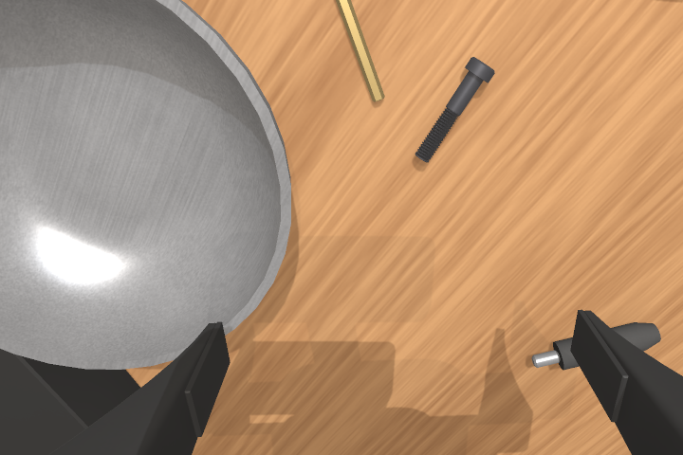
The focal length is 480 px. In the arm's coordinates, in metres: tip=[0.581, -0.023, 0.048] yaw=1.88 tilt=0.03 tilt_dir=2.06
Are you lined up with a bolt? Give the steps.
Bolt: at (455, 106)
Where the gripper would land: (388, 249)
Offset right in the image ≈ 0.022 m
Offset up in the image ≈ 0.056 m
Image right, in the arm's axes = (cos(yaw), sin(yaw)) = (cos(1.88), sin(1.88)) = (-0.304, 0.953)
Image up, in the arm's axes = (-sin(yaw), cos(yaw)) = (-0.953, -0.304)
Move = offset right × image right + offset up × image up = 0.022 × (-0.304, 0.953) + 0.056 × (-0.953, -0.304) = (-0.060, 0.004) m
Target = tip + move = (0.581, -0.023) + (-0.060, 0.004) = (0.521, -0.019) m
Distance to move = √((-0.060)² + 0.004²) = 0.060 m
Lined up (within 0.02 m)? 0.060 ≥ 0.02, so no
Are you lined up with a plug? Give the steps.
Plug: at (629, 331)
Where the gripper would land: (388, 249)
Offset right in the image ≈ 0.100 m
Offset up in the image ≈ -0.039 m
Image right, in the arm's axes = (cos(yaw), sin(yaw)) = (cos(1.88), sin(1.88)) = (-0.304, 0.953)
Image up, in the arm's axes = (-sin(yaw), cos(yaw)) = (-0.953, -0.304)
Move = offset right × image right + offset up × image up = 0.100 × (-0.304, 0.953) + (-0.039) × (-0.953, -0.304) = (0.007, 0.107) m
Target = tip + move = (0.581, -0.023) + (0.007, 0.107) = (0.588, 0.084) m
Distance to move = √(0.007² + 0.107²) = 0.107 m
Lined up (within 0.02 m)? 0.107 ≥ 0.02, so no
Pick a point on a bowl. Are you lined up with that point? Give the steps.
Bowl: at (120, 182)
Where the gripper would land: (388, 249)
Offset right in the image ≈ -0.093 m
Offset up in the image ≈ 0.034 m
Image right, in the arm's axes = (cos(yaw), sin(yaw)) = (cos(1.88), sin(1.88)) = (-0.304, 0.953)
Image up, in the arm's axes = (-sin(yaw), cos(yaw)) = (-0.953, -0.304)
Move = offset right × image right + offset up × image up = -0.093 × (-0.304, 0.953) + 0.034 × (-0.953, -0.304) = (-0.004, -0.099) m
Target = tip + move = (0.581, -0.023) + (-0.004, -0.099) = (0.577, -0.122) m
Distance to move = √((-0.004)² + (-0.099)²) = 0.099 m
Lined up (within 0.02 m)? 0.099 ≥ 0.02, so no
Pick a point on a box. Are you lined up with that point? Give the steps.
Box: at (41, 401)
Where the gripper would land: (388, 249)
Offset right in the image ≈ -0.126 m
Offset up in the image ≈ -0.036 m
Image right, in the arm's axes = (cos(yaw), sin(yaw)) = (cos(1.88), sin(1.88)) = (-0.304, 0.953)
Image up, in the arm's axes = (-sin(yaw), cos(yaw)) = (-0.953, -0.304)
Move = offset right × image right + offset up × image up = -0.126 × (-0.304, 0.953) + (-0.036) × (-0.953, -0.304) = (0.073, -0.109) m
Target = tip + move = (0.581, -0.023) + (0.073, -0.109) = (0.654, -0.132) m
Distance to move = √(0.073² + (-0.109)²) = 0.131 m
Lined up (within 0.02 m)? 0.131 ≥ 0.02, so no
